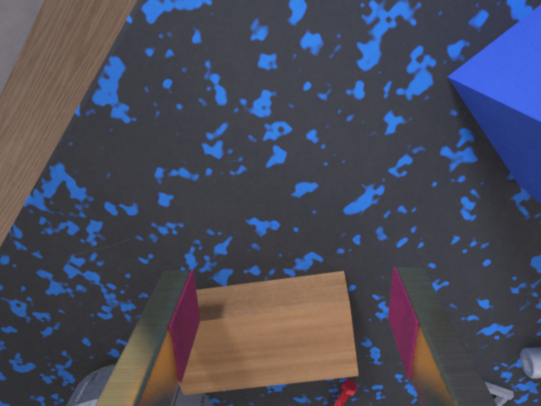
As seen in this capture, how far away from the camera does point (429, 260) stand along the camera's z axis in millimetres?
152

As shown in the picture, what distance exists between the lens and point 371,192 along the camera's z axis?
0.141 metres

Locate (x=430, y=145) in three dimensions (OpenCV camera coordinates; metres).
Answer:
(0.055, -0.019, 0.132)

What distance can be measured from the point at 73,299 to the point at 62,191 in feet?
0.163

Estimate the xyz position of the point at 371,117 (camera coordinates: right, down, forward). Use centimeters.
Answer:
(3.3, -2.8, 12.9)

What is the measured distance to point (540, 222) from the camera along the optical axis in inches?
5.60

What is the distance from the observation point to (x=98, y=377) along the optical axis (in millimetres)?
177

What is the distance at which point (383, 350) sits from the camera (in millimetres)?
175

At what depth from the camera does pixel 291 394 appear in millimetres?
191

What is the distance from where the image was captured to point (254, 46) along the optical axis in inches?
4.78

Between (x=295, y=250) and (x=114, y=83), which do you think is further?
(x=295, y=250)

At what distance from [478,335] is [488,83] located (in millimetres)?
118

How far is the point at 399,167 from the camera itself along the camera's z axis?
0.136 meters

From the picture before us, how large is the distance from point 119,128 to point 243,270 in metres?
0.069

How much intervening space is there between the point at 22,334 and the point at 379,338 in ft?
0.513

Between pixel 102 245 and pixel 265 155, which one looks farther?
pixel 102 245

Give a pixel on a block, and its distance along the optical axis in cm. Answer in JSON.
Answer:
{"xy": [272, 334], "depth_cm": 14.8}
